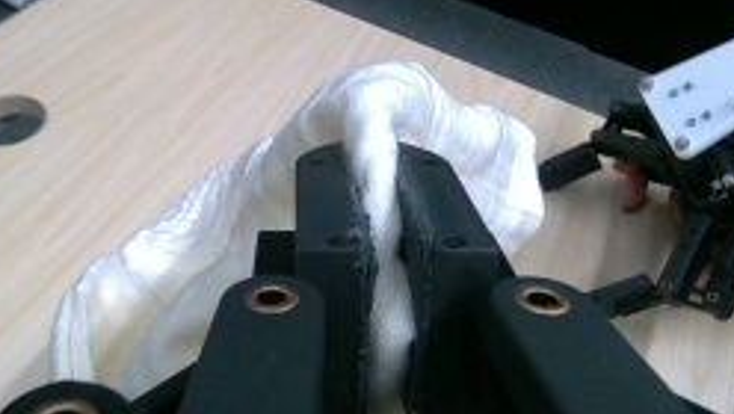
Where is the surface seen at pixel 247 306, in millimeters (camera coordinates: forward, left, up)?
(71, 13, -11)

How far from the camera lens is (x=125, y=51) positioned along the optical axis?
47.0 cm

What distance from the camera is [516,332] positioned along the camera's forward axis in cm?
6.9

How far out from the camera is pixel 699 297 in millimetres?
358

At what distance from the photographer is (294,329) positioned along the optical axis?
68mm

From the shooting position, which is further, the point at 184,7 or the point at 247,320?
the point at 184,7

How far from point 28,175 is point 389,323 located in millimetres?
367

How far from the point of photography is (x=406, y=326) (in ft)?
0.285

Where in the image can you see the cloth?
[433, 137]

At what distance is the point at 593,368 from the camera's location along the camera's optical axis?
0.064 meters

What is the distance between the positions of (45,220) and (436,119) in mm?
307

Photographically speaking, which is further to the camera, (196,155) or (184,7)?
(184,7)

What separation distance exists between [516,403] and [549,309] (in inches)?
0.50

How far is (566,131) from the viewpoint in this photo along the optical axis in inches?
19.47

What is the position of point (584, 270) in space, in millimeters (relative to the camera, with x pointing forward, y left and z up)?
(414, -133, -38)

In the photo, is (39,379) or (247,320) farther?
(39,379)

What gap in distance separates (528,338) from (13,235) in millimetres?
363

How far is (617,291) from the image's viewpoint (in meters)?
0.369
